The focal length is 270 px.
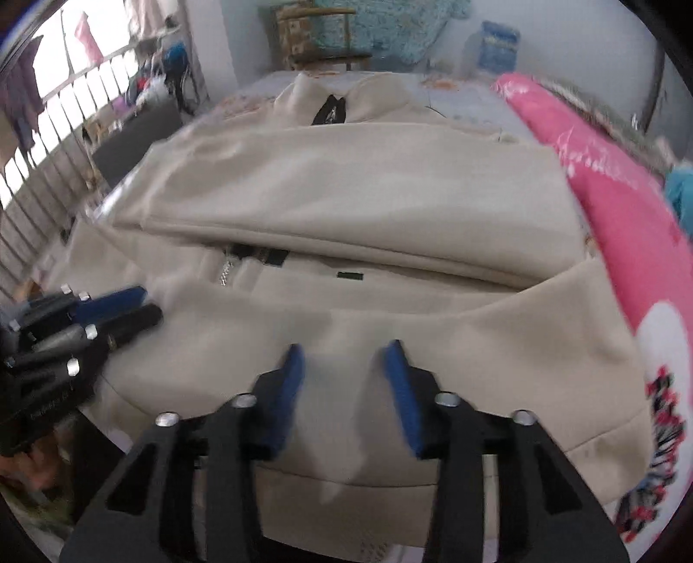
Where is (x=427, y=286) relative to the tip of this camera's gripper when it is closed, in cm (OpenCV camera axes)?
(4.5, -3.7, 1.3)

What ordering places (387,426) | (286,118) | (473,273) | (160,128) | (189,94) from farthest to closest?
(189,94) > (160,128) > (286,118) > (473,273) > (387,426)

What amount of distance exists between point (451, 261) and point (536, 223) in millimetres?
71

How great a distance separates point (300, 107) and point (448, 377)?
0.318 m

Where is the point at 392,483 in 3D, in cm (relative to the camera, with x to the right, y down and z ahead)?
(2.1, 8.4, 9.0)

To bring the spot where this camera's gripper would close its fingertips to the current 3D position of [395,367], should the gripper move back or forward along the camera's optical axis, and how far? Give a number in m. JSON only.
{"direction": "back", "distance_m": 0.030}

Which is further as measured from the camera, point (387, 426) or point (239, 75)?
point (239, 75)

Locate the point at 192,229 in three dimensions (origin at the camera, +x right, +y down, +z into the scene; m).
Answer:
(-0.109, -0.041, 0.167)

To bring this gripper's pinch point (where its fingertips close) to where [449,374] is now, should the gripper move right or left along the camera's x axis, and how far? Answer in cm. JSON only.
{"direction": "right", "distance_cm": 4.8}

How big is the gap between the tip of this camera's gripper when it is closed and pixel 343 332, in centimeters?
1.5

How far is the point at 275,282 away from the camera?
5.62 inches

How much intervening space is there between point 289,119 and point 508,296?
29.5cm

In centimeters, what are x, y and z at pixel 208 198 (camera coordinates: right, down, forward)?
(-11.2, -7.4, 19.3)

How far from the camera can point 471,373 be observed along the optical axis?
0.110 metres

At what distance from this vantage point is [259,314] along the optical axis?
132 millimetres

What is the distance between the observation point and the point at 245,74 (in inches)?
49.02

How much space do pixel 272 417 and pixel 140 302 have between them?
0.423ft

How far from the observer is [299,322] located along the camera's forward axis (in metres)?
0.129

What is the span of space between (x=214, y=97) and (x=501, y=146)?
1.895 m

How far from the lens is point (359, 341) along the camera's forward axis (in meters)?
0.123

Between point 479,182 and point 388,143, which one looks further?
point 388,143

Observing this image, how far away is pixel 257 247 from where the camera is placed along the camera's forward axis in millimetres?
163

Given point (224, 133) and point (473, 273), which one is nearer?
point (473, 273)

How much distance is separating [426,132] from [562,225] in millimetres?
147

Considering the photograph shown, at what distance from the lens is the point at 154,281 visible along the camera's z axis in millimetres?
149

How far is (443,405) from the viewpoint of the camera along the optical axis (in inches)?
2.85

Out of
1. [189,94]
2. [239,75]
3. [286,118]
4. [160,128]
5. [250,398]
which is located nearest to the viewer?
[250,398]
